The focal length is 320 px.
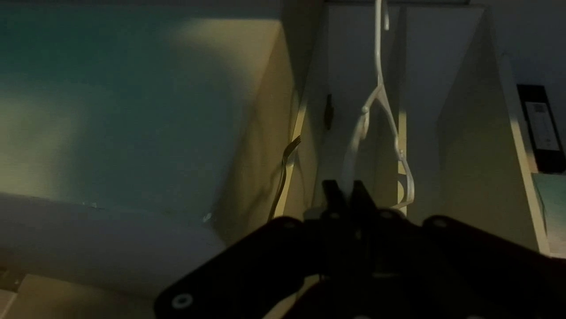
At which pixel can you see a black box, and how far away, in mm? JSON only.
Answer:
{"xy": [540, 128], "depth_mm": 825}

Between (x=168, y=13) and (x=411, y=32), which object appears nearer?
(x=168, y=13)

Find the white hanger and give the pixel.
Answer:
[379, 61]

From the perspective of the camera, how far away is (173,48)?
38.0 centimetres

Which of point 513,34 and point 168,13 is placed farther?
point 513,34

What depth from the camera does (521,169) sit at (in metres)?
0.50

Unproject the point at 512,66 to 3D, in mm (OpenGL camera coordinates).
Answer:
(610, 254, -872)

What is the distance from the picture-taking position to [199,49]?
378 mm

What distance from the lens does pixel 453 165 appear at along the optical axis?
848mm

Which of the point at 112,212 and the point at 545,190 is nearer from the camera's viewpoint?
the point at 112,212

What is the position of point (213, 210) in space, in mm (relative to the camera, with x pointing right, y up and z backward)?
(-61, -41, -276)

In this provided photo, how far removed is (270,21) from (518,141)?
43.6cm

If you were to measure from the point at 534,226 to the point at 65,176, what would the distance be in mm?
568

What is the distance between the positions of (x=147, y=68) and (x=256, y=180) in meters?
0.18

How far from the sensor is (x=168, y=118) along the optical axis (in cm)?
32.6

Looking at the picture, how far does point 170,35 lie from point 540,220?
54.7 cm

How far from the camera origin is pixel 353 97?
3.474ft

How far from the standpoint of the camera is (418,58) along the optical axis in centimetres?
87.3

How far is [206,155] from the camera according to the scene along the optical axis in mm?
300
